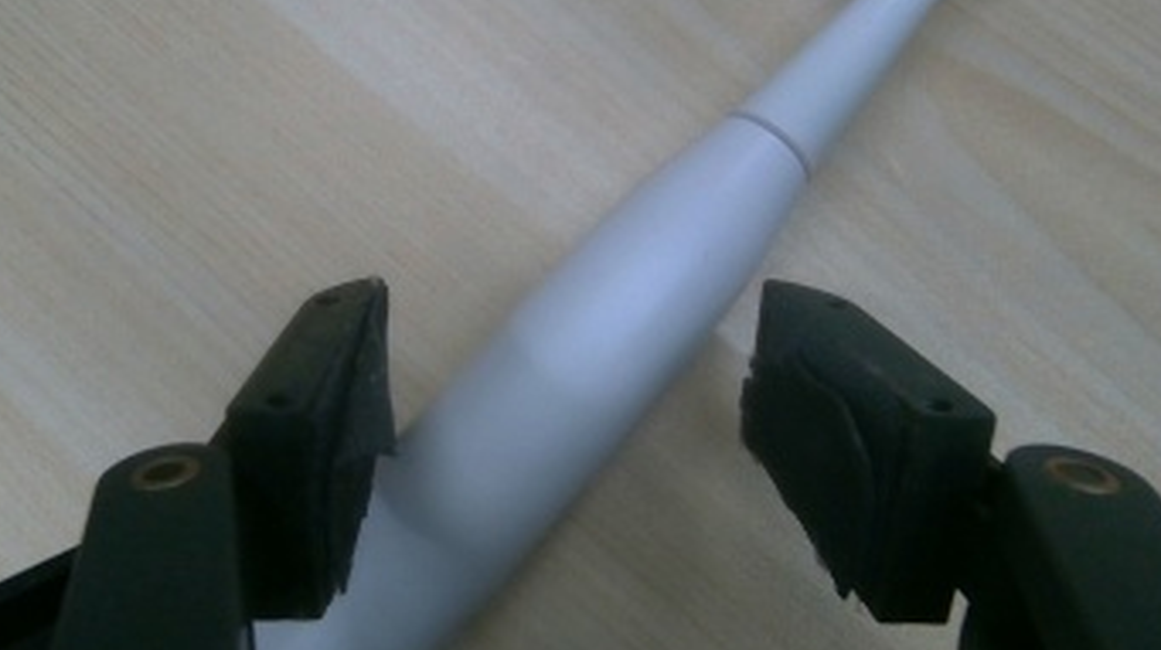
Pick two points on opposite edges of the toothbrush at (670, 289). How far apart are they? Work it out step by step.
Actual size ~ 2.3 cm
Endpoints: (600, 229), (711, 324)
Size in pixels = sqrt((711 - 600)**2 + (324 - 229)**2) = 146 px
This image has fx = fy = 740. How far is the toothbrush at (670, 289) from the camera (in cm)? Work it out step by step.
Distance = focal length * actual size / size in pixels = 740 * 2.3 / 146 = 11.7 cm
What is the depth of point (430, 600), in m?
0.104
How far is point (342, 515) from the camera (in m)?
0.073
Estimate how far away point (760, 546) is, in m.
0.118
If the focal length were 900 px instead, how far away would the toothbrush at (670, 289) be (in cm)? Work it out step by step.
Distance = focal length * actual size / size in pixels = 900 * 2.3 / 146 = 14.2 cm
